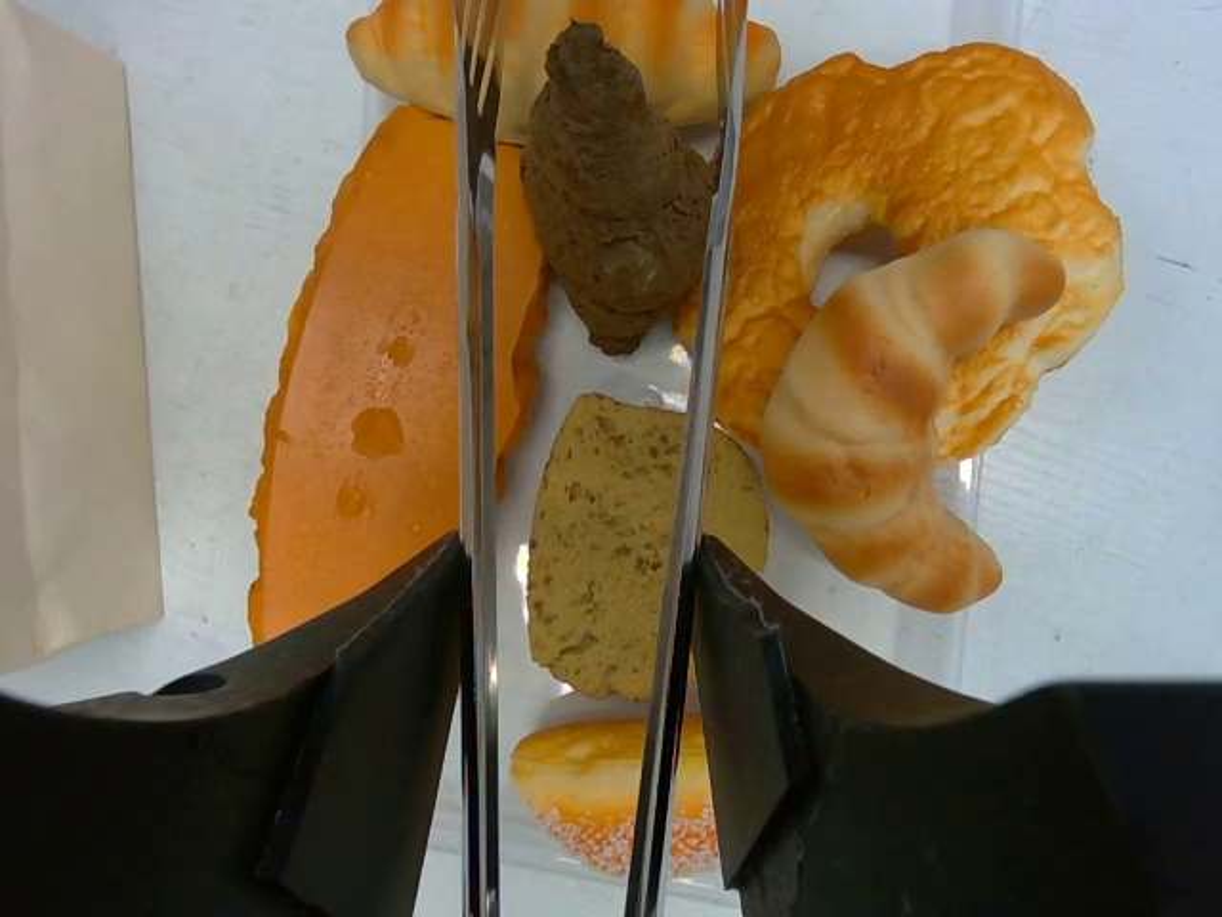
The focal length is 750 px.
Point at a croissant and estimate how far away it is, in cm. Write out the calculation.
Position in the image: (898, 430)
Endpoints: (863, 583), (936, 245)
Size in the image = √((936 - 863)² + (583 - 245)²) = 346 px
Physical size ≈ 10.1 cm
Distance = focal length × physical size / size in the image = 750 × 10.1 / 346 = 21.9 cm
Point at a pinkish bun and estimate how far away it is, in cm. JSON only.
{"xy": [592, 774], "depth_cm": 25.6}
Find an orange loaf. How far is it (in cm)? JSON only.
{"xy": [373, 440], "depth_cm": 26.6}
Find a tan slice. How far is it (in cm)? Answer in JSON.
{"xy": [611, 545], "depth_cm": 28.0}
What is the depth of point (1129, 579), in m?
0.268
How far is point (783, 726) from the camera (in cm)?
7.1
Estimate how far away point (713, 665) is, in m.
0.118
